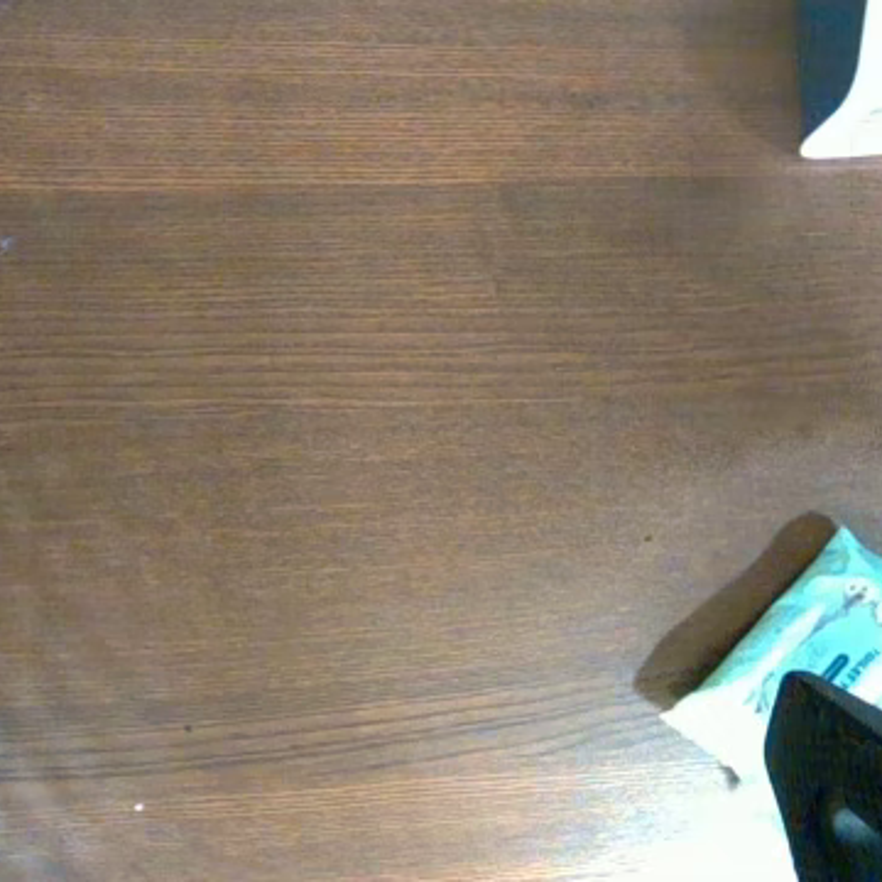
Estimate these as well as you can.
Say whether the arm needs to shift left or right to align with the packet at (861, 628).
Hmm, right.
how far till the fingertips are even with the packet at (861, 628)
About 0.227 m, forward only.
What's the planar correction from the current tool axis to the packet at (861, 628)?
It's 0.227 m to the right and 0.171 m down.
